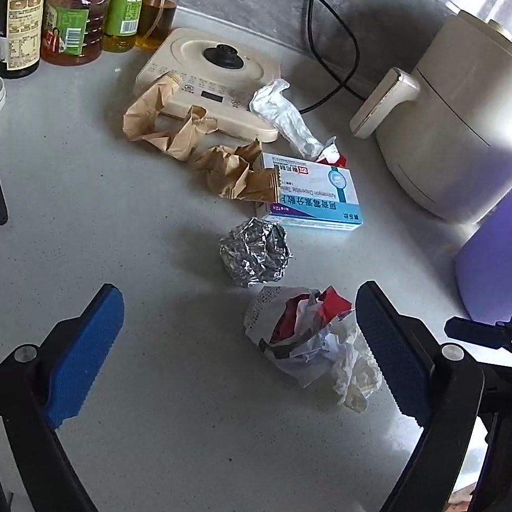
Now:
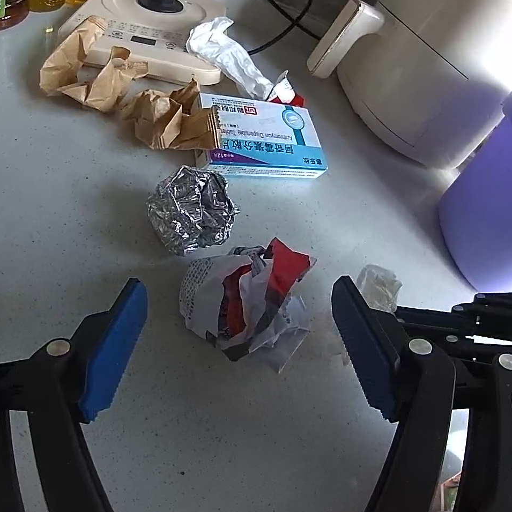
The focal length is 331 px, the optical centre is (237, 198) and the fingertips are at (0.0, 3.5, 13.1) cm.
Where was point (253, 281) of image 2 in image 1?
[308, 307]
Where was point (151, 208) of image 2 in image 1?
[224, 248]
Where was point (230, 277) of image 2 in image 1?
[292, 300]
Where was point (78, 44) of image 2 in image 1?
[156, 95]
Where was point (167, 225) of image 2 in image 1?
[237, 263]
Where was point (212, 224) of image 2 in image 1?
[271, 265]
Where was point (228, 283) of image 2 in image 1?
[290, 304]
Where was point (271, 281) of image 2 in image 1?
[319, 310]
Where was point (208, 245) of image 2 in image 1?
[266, 281]
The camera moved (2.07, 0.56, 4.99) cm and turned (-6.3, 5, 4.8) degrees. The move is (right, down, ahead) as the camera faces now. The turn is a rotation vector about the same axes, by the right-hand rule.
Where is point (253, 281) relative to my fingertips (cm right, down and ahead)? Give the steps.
In image 1: (308, 307)
Lens distortion: too large to triangulate
Depth by eye ≈ 13.4 cm
Right of the camera = (x − centre x) × depth / focal length = (253 − 237) × 13.4 / 331 = 0.6 cm
Down from the camera = (y − centre y) × depth / focal length = (281 − 198) × 13.4 / 331 = 3.4 cm
From the fingertips = (right, down, depth) − fingertips = (0.6, 3.4, 13.4) − (0.0, 3.5, 13.1) = (0.6, -0.1, 0.3) cm
Between the fingers? yes
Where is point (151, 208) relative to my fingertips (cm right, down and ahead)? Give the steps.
In image 1: (224, 248)
Lens distortion: small
Without the rotation = (224, 248) rotated by (6.3, -5, -4.8) degrees = (198, 214)
Shift in x = 198 − 151 = 47 px
Pixels from centre = 198 − 237 = -39 px
Depth = (focal length × move right − pixels from centre × move ahead) / shift = (331 × 2.07 − (-39) × 4.99) / 47 = (685.17 − (-194.61)) / 47 = 879.78 / 47 = 18.7 cm
Right of the camera = (x − centre x) × depth / focal length = (151 − 237) × 18.7 / 331 = -4.9 cm
Down from the camera = (y − centre y) × depth / focal length = (208 − 198) × 18.7 / 331 = 0.6 cm
From the fingertips = (right, down, depth) − fingertips = (-4.9, 0.6, 18.7) − (0.0, 3.5, 13.1) = (-4.9, -2.9, 5.6) cm
Between the fingers? no
